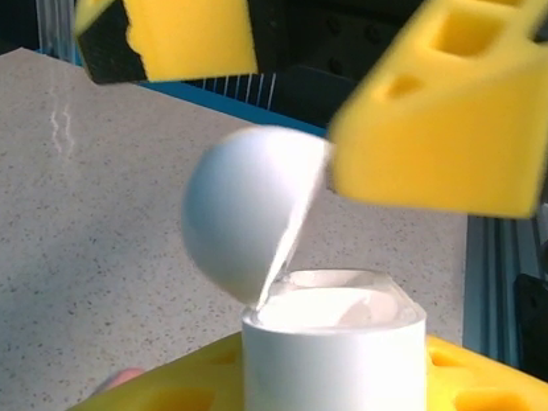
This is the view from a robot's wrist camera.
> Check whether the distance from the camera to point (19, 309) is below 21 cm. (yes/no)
No.
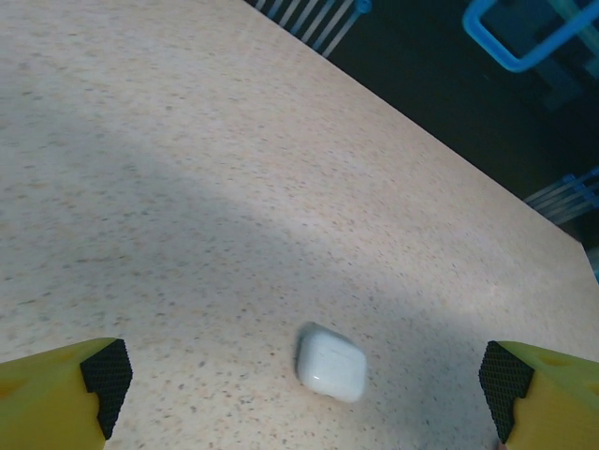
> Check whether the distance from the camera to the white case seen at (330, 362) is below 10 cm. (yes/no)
No.
